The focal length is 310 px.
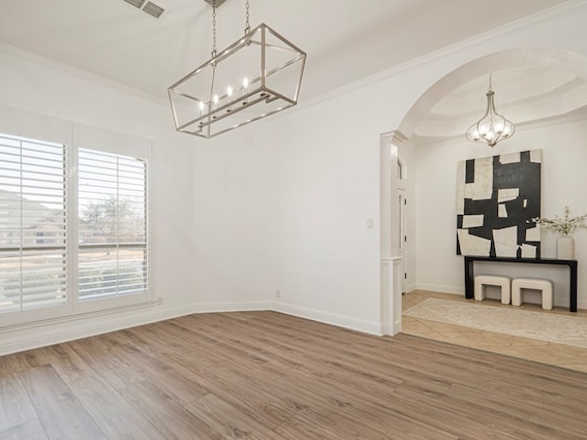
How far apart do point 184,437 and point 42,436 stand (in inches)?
35.5

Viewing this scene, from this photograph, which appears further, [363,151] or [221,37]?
[363,151]

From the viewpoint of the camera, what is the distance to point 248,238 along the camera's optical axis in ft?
16.4

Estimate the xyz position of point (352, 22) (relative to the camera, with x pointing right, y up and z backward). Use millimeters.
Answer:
(544, 1829, -2867)

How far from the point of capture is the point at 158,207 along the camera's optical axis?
4.35 meters

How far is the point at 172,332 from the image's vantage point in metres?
3.85

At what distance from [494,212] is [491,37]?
3740mm

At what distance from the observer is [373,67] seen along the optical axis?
12.1ft

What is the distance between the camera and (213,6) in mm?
2626

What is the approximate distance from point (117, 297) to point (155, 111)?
2622 mm

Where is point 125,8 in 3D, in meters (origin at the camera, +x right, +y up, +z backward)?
(-1.48, 1.86, -2.66)

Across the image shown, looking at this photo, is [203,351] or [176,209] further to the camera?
[176,209]

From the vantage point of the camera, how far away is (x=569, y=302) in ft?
16.5

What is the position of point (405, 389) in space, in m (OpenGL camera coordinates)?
(0.90, -1.37, -2.52)

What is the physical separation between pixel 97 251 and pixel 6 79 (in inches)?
80.8

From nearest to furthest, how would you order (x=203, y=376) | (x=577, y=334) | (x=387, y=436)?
(x=387, y=436)
(x=203, y=376)
(x=577, y=334)

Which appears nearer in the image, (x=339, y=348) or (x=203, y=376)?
(x=203, y=376)

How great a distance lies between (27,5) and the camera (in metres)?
2.58

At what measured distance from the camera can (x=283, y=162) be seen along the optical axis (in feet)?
16.5

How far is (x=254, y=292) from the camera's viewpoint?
5.01 m

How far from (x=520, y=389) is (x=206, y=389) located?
2536 millimetres

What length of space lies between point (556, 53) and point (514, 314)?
12.2 ft

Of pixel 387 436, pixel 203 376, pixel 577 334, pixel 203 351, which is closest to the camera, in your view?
pixel 387 436
